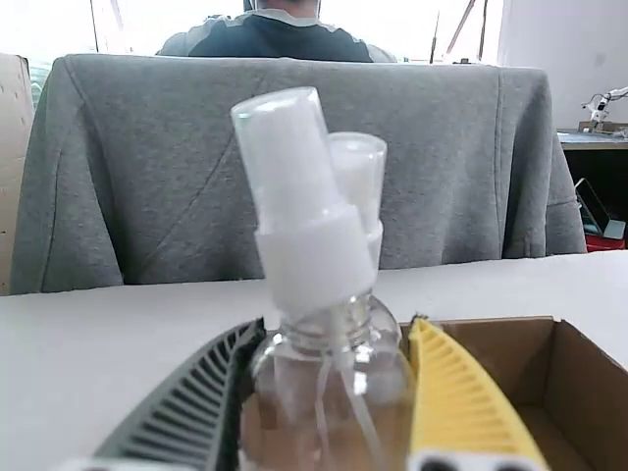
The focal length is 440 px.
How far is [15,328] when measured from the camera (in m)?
0.365

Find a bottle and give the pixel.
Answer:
(315,392)

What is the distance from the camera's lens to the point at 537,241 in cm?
46.6

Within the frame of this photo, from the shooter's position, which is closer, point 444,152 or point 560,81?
point 444,152

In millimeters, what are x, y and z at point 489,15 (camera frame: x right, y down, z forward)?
(888, -1136, 2275)

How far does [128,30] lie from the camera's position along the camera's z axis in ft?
7.227

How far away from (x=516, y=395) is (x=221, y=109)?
1.048ft

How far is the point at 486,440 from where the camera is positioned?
0.080 metres

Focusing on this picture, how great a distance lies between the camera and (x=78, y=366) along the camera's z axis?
1.023 ft

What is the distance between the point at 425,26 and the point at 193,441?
2.558 meters

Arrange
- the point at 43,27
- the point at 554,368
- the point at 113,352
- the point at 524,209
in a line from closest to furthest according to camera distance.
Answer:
the point at 554,368 < the point at 113,352 < the point at 524,209 < the point at 43,27

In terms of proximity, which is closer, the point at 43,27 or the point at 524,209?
the point at 524,209

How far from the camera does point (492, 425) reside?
83 mm

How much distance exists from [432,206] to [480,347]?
226 mm

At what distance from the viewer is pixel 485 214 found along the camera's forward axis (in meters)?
0.451

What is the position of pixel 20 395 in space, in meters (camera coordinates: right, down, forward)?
(-0.188, 0.101, 0.281)

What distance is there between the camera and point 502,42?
2309 mm

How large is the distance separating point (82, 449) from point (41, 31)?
6.109ft
